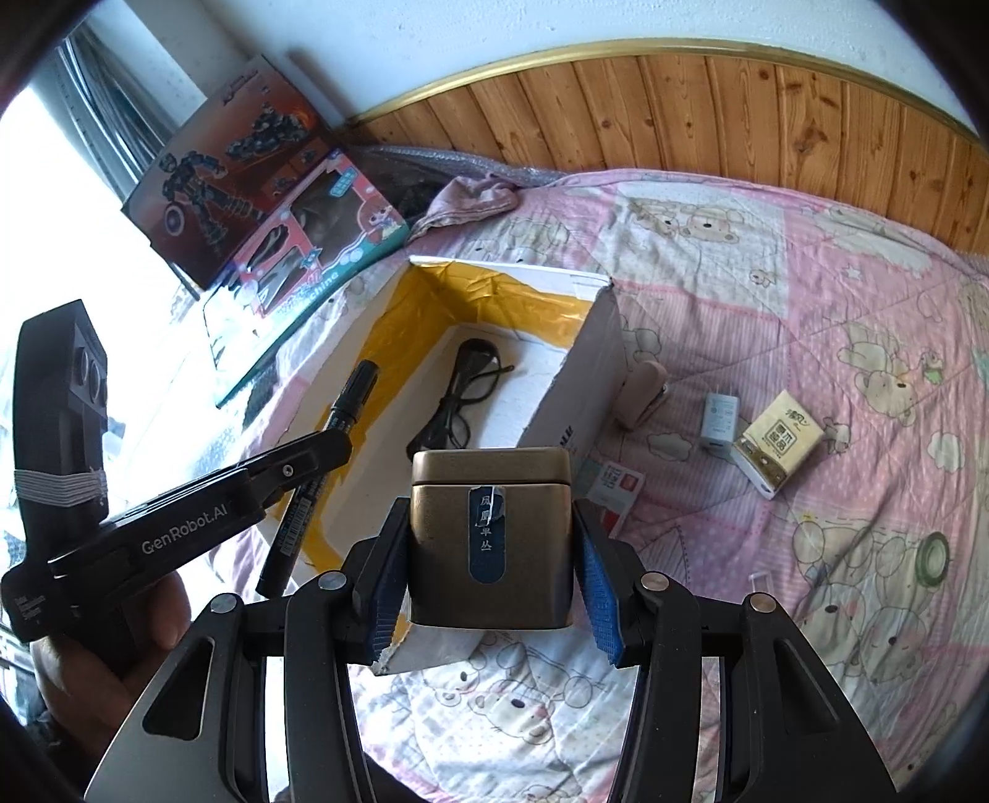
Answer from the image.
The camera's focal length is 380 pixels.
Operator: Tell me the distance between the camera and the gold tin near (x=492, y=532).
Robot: 10.1 centimetres.
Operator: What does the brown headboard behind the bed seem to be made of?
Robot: It seems to be made of wooden planks.
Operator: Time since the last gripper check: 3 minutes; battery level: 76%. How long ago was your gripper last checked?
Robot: It was last checked 3 minutes ago.
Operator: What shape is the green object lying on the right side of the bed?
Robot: It is round, like a ring.
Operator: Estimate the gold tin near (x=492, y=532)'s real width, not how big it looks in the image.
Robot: 4.4 centimetres.
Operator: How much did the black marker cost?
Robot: I can't tell the marker's price from the photo.
